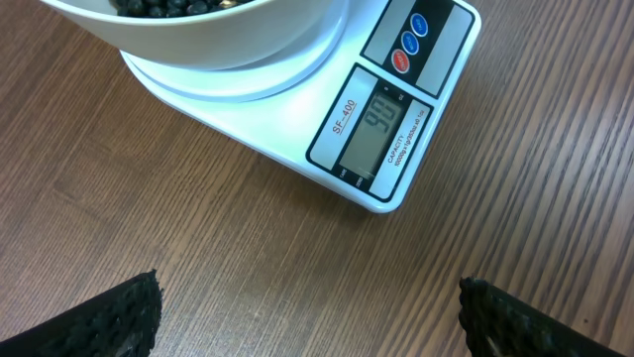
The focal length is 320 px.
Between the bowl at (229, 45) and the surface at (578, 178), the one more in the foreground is the bowl at (229, 45).
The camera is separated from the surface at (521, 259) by 19.9 centimetres.
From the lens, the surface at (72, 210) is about 19.5 centimetres away.
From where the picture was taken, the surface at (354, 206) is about 20.1 centimetres away.
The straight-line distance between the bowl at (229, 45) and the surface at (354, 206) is 11.8 centimetres.
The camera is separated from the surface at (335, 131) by 18.6 centimetres.
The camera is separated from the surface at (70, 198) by 19.6 centimetres.
